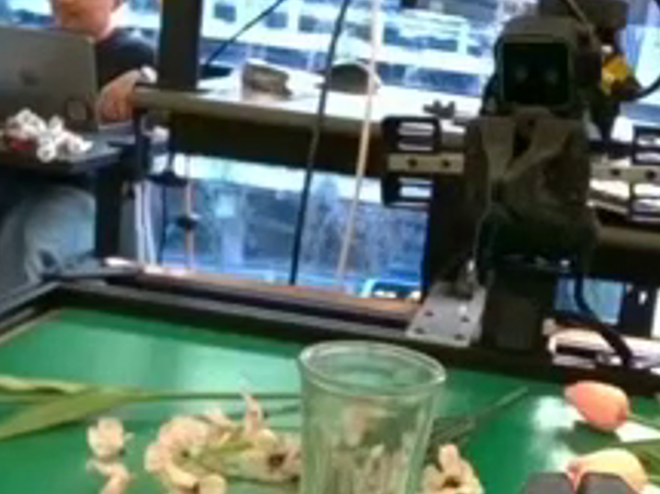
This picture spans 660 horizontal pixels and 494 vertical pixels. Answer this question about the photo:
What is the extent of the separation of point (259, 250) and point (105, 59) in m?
0.632

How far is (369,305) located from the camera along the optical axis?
86.3 cm

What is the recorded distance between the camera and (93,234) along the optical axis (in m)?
2.531

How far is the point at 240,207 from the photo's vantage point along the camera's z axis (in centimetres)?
283.7

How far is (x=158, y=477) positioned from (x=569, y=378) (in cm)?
34.9

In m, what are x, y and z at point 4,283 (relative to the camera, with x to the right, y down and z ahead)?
(-0.779, 0.098, 2.582)

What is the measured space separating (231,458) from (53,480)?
0.095 metres

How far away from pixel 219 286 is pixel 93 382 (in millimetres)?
210

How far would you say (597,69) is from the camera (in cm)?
57.5

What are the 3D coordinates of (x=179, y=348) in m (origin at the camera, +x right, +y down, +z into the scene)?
(-0.110, 0.078, 0.771)

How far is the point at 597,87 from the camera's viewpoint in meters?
0.581

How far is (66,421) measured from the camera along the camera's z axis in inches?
24.65

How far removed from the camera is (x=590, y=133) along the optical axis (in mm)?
599

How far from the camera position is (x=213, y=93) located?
119.9cm

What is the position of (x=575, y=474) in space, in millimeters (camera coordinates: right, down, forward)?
(152, 140, 593)

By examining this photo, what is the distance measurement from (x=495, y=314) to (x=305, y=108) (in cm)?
48.3

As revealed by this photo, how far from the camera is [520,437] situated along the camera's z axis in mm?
656
